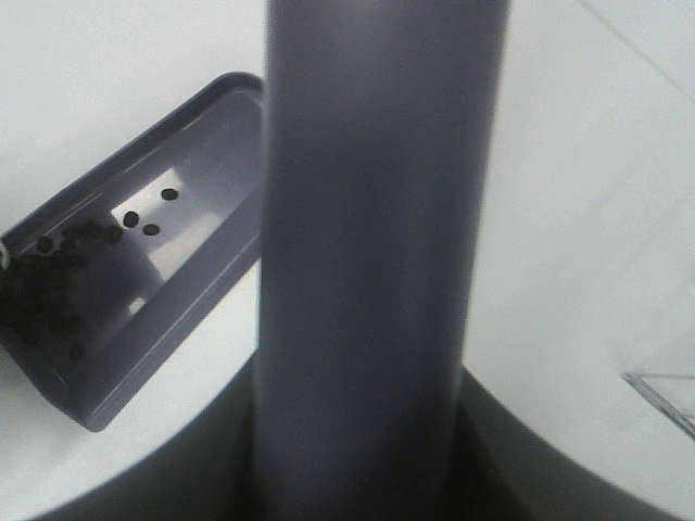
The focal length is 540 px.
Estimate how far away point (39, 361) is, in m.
0.313
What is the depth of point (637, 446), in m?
0.332
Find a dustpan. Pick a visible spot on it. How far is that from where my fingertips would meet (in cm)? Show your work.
Where the fingertips would meet: at (348, 382), depth: about 12.0 cm
Dustpan: at (142, 282), depth: about 32.5 cm
Ahead = object depth - fingertip depth = 32.5 - 12.0 = 20.5 cm
Right of the fingertips: about -12.2 cm
Down from the fingertips: about -0.7 cm
Distance = sqrt(ahead^2 + right^2 + down^2) = sqrt(20.5^2 + (-12.2)^2 + (-0.7)^2) = 23.9 cm
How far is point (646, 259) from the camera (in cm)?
35.1
